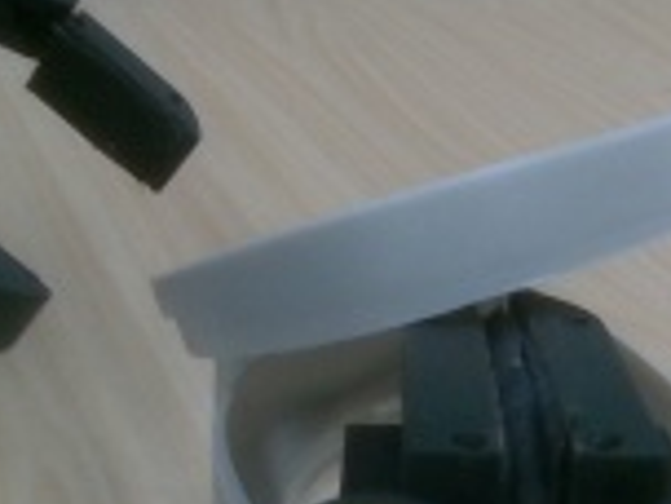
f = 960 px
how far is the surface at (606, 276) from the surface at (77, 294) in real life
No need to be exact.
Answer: 7 inches.
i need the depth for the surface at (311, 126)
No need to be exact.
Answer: 16 inches.
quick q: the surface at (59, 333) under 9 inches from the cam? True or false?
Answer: False.
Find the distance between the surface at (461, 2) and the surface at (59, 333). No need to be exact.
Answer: 12 inches.
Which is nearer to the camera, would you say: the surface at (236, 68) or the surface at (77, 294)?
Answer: The surface at (77, 294).
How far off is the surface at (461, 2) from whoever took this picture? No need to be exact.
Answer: 20 inches.
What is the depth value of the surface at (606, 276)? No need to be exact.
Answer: 13 inches.
